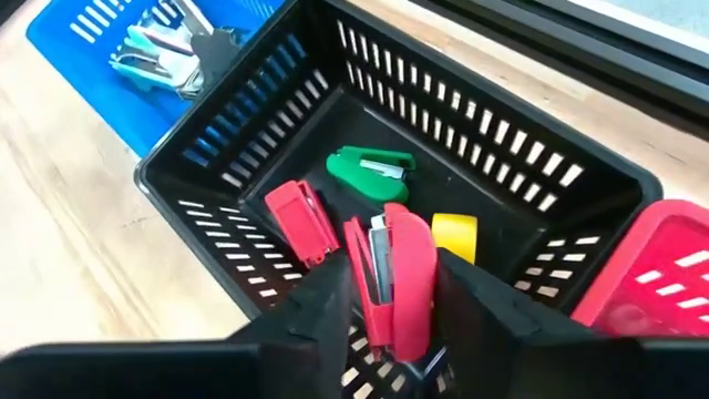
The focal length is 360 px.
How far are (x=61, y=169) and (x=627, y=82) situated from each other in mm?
353

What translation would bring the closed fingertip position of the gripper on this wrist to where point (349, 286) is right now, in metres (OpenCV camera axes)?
(-0.013, 0.003, -0.020)

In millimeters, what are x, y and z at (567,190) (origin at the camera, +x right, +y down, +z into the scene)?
(76, -3, 129)

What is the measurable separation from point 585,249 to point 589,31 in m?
0.116

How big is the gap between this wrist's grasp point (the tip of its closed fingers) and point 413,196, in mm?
68

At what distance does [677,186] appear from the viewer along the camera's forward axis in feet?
0.481

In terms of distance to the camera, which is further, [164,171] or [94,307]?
[94,307]

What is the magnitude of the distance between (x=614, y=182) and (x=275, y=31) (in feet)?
0.464

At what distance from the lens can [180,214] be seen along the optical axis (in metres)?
0.142

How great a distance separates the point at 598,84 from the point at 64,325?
321mm

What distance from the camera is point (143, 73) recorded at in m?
0.219

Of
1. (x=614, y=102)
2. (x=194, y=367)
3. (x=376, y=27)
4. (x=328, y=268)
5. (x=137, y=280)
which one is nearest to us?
(x=194, y=367)

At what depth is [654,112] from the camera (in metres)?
0.157

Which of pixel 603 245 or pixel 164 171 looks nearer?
pixel 603 245

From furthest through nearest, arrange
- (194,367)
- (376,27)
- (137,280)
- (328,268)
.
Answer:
(137,280), (376,27), (328,268), (194,367)

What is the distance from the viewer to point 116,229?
22.5 centimetres

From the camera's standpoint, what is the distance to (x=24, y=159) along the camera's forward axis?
0.273 metres

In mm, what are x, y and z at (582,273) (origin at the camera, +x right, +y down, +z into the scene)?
(64, 21, 102)

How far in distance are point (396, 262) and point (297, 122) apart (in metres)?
0.117

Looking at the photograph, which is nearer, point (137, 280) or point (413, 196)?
point (413, 196)

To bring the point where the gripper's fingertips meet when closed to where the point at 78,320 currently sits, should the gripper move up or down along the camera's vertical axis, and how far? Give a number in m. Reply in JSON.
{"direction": "down", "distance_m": 0.054}

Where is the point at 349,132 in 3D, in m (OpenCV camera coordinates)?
(-0.005, -0.036, 0.191)

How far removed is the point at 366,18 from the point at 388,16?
0.084m

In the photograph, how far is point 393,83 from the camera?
6.28 inches

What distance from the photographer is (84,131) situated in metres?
0.265

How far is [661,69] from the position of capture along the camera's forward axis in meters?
0.151

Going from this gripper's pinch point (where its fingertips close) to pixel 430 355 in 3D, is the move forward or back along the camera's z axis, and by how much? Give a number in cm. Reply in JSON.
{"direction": "forward", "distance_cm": 3.9}
